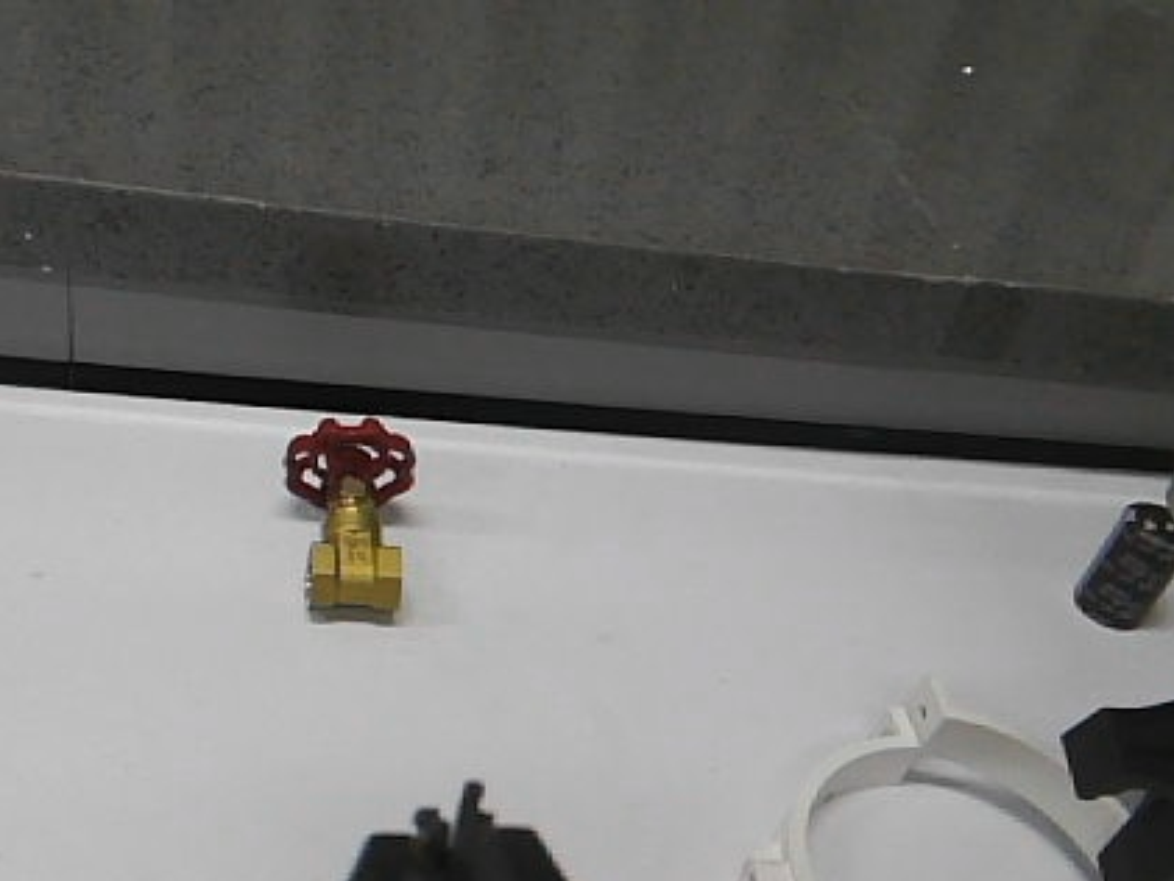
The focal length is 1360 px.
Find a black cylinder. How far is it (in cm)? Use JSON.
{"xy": [1130, 558], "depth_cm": 56.0}
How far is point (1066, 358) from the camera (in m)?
0.622
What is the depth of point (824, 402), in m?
0.634
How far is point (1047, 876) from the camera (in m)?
0.470
